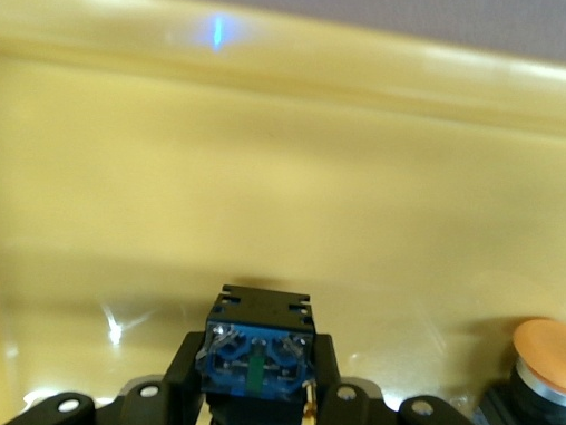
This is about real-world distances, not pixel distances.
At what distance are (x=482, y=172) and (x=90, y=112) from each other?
0.137 m

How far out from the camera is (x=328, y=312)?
0.179 meters

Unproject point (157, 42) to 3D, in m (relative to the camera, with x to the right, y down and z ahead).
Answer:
(-0.032, -0.043, 0.109)

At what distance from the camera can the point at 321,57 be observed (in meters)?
0.113

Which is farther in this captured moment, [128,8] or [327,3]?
[327,3]

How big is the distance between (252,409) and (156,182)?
0.080 meters

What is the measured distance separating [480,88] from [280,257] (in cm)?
9.0

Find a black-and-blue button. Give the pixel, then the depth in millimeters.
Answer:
(256,354), 135 millimeters

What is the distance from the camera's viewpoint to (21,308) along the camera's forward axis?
16.4 cm

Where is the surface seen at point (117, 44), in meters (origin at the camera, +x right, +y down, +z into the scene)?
(-0.043, -0.043, 0.110)

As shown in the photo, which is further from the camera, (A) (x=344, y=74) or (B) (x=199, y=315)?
(B) (x=199, y=315)

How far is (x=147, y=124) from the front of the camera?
13.9 cm

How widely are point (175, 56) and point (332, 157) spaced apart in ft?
0.202

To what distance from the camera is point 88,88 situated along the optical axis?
0.133m

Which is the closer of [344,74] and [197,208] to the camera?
[344,74]

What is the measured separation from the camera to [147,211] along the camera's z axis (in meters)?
0.152

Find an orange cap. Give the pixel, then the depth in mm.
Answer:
(555, 379), 165 mm

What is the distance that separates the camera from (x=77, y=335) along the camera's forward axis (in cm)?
17.2

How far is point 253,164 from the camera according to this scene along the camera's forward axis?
14.8cm
